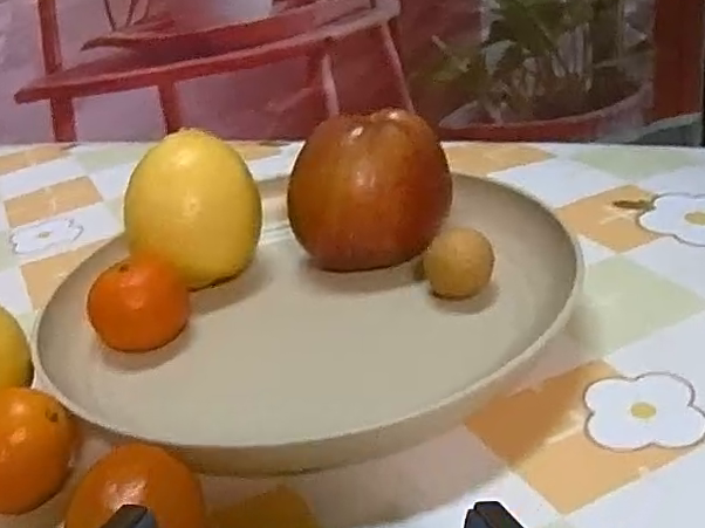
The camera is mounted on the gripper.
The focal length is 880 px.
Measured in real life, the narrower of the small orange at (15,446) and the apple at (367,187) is the small orange.
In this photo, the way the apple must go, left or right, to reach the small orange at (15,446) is left.
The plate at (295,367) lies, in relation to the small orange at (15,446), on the right side of it in the image.
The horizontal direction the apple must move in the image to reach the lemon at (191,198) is left.
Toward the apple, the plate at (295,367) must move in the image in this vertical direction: up.
